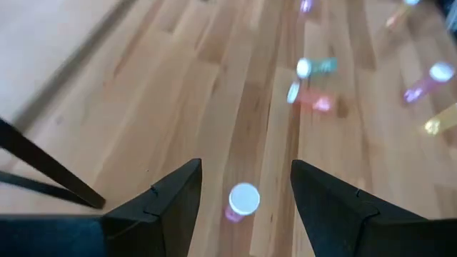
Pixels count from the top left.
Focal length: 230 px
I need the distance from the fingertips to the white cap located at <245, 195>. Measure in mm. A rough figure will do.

101

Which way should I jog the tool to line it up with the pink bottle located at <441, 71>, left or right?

right

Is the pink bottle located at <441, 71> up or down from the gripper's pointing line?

up

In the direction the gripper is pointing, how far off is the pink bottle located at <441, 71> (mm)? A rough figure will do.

239

